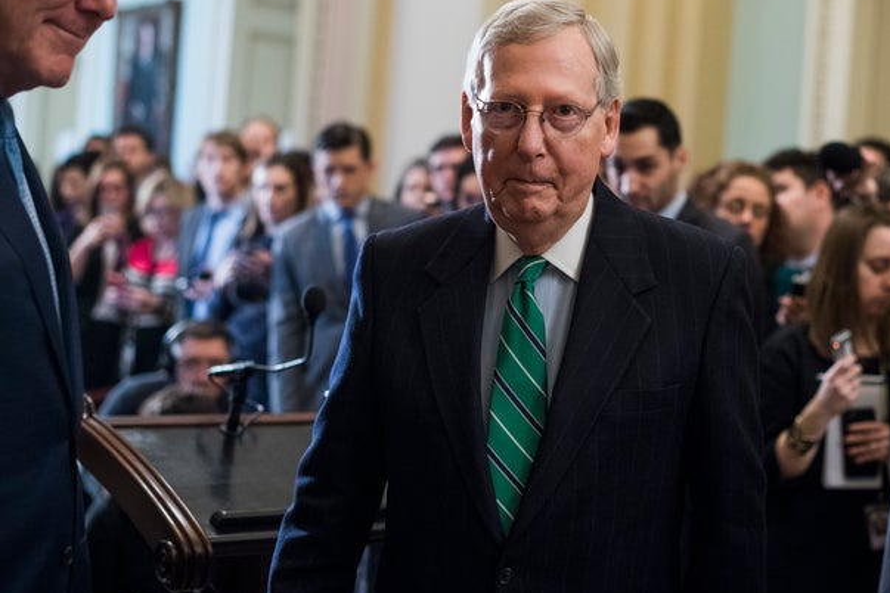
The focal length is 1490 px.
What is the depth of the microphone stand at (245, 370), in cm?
290.6
